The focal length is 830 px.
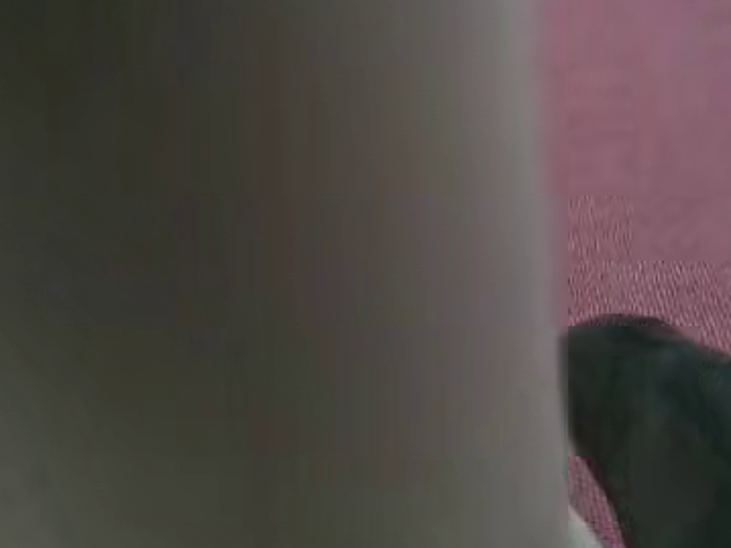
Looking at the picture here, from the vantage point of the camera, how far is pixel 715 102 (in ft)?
0.926

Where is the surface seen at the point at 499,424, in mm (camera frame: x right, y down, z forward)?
(11, 13, 71)

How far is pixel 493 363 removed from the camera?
0.221ft

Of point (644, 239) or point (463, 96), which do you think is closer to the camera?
point (463, 96)

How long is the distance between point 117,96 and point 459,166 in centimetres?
2.3

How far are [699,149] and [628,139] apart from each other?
0.071 feet

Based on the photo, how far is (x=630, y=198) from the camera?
0.248m

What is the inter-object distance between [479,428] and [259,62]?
0.036m

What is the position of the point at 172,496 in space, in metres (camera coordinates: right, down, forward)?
(-0.015, 0.017, 0.063)

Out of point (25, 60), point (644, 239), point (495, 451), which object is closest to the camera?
point (25, 60)

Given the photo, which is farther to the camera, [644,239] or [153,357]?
[644,239]

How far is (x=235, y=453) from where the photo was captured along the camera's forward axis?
62mm

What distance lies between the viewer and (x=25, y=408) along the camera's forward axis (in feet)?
0.190

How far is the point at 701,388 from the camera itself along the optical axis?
78 millimetres

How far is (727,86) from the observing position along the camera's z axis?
28.9 cm

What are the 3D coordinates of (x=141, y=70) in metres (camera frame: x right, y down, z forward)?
(-0.013, -0.012, 0.048)

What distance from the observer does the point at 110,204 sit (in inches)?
2.00

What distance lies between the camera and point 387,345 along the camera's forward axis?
6.0 cm

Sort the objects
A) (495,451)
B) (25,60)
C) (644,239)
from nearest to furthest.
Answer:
(25,60)
(495,451)
(644,239)

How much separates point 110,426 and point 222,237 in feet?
0.058

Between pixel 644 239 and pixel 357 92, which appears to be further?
pixel 644 239
